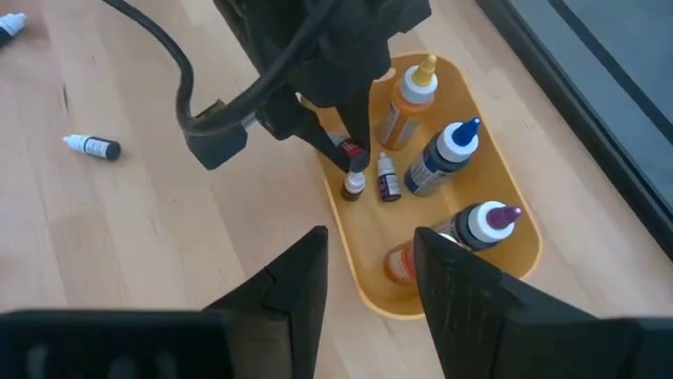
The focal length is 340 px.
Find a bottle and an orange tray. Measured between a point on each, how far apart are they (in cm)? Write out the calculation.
Bottle: pixel (449, 148), depth ~ 25.3 cm
Orange tray: pixel (376, 224), depth ~ 32.5 cm
Gap across the image ~ 7.8 cm
Depth gap = 32.5 - 25.3 = 7.2 cm
Distance = sqrt(gap across the image**2 + depth gap**2) = sqrt(7.8**2 + 7.2**2) = 10.6 cm
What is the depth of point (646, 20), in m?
1.64
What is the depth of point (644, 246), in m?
0.34
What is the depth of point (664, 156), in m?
1.40
